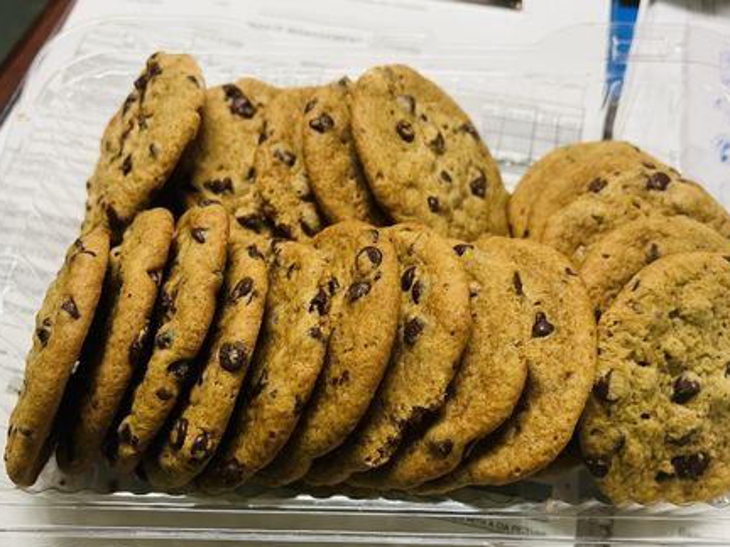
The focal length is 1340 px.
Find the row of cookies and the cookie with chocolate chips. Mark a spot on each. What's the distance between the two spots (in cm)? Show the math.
Row of cookies: pixel (661, 324), depth ≈ 37.3 cm
Cookie with chocolate chips: pixel (176, 330), depth ≈ 34.8 cm
Gap in the image plane ≈ 13.1 cm
Depth gap = 37.3 - 34.8 = 2.5 cm
Straight-line distance = sqrt(gap in the image plane^2 + depth gap^2) = sqrt(13.1^2 + 2.5^2) = 13.3 cm
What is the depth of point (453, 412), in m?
0.362
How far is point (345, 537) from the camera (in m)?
0.375
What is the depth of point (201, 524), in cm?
38.4
